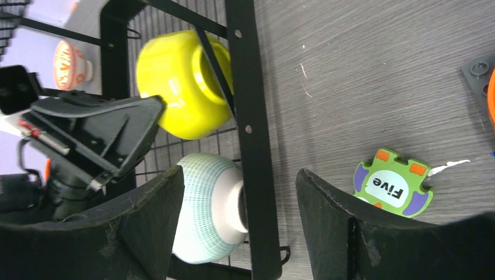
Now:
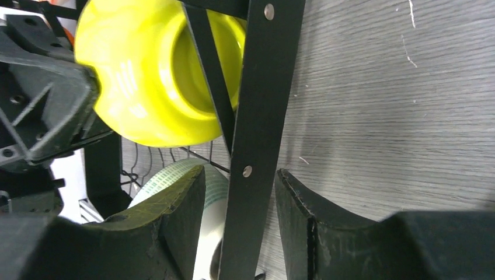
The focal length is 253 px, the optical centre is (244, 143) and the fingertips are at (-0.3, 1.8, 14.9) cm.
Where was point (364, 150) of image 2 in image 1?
[295, 150]
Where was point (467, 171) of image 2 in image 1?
[346, 148]
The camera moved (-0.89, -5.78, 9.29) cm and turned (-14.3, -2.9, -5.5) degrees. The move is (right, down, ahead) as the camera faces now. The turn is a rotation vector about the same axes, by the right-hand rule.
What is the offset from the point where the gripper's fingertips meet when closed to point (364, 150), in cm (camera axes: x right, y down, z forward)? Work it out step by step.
In image 1: (295, 150)
Lens distortion: small
Without the rotation = (295, 150) rotated by (14.3, 2.9, 5.5) degrees = (312, 91)
Shift in y = 91 - 150 = -59 px
Pixels from centre = 91 - 143 = -52 px
Depth = (focal length * move down - pixels from centre * move ahead) / shift = (253 * (-5.78) - (-52) * 9.29) / (-59) = (-1462.34 - (-483.08)) / (-59) = -979.26 / (-59) = 16.6 cm
Right of the camera = (x - centre x) * depth / focal length = (364 - 244) * 16.6 / 253 = 7.9 cm
Down from the camera = (y - centre y) * depth / focal length = (150 - 143) * 16.6 / 253 = 0.5 cm
From the fingertips = (right, down, depth) - fingertips = (7.9, 0.5, 16.6) - (-0.3, 1.8, 14.9) = (8.2, -1.3, 1.7) cm
Between the fingers? no
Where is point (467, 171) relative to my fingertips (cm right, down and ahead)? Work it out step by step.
In image 1: (346, 148)
Lens distortion: small
Without the rotation = (346, 148) rotated by (14.3, 2.9, 5.5) degrees = (366, 94)
Shift in x = 366 - 467 = -101 px
Pixels from centre = 366 - 244 = 122 px
Depth = (focal length * move right - pixels from centre * move ahead) / shift = (253 * (-0.89) - 122 * 9.29) / (-101) = (-225.17 - 1133.38) / (-101) = -1358.55 / (-101) = 13.5 cm
Right of the camera ≈ 12.1 cm
Down from the camera ≈ 1.5 cm
From the fingertips = (right, down, depth) - fingertips = (12.1, 1.5, 13.5) - (-0.3, 1.8, 14.9) = (12.4, -0.3, -1.4) cm
Between the fingers? no
